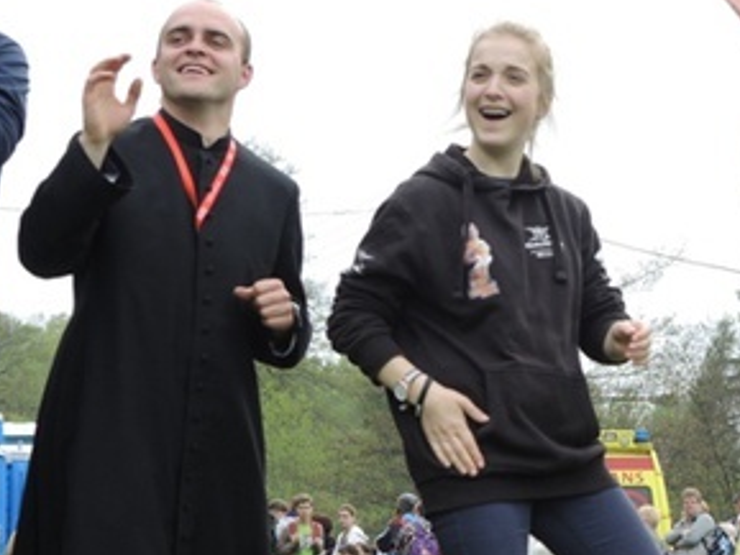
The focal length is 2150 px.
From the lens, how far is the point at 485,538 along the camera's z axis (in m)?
5.30

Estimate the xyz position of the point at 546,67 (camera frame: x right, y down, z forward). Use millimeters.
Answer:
(469, -558, 5717)

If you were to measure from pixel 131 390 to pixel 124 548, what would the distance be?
0.42m

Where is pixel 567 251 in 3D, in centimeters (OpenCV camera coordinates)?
(52, -7, 565)

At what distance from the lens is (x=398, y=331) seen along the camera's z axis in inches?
218

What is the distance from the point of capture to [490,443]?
5.32 m

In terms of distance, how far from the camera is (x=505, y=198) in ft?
18.4

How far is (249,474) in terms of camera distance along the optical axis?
580 cm

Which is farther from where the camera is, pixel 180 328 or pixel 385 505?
pixel 385 505

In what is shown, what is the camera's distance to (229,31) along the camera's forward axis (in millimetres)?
5981

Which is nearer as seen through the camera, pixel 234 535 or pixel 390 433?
pixel 234 535

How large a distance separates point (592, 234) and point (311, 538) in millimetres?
23354

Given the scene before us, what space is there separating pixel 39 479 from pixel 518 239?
144cm

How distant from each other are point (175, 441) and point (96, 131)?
2.74 ft

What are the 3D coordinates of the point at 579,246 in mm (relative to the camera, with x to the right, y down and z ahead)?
(565, -83, 5776)

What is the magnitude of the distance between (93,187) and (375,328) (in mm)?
809

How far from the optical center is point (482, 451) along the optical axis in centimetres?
531

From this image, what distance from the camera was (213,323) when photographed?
5772mm

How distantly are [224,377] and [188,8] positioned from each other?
103cm

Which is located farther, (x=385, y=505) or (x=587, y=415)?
(x=385, y=505)

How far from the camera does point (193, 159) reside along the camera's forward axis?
5938 mm
